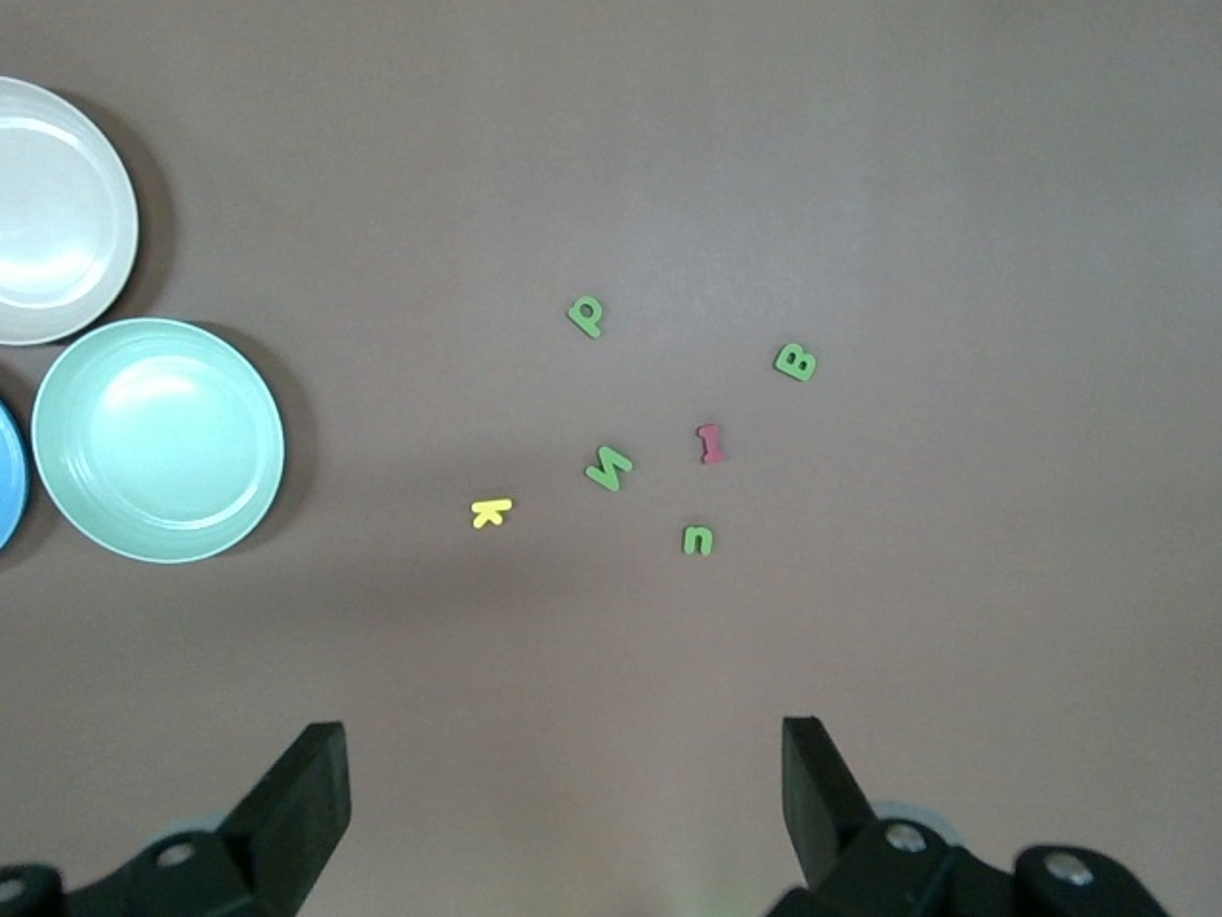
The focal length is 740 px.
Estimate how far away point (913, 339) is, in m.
0.624
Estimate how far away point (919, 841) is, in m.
0.102
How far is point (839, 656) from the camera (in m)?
0.664
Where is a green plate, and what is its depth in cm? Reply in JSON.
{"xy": [159, 434], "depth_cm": 60.9}
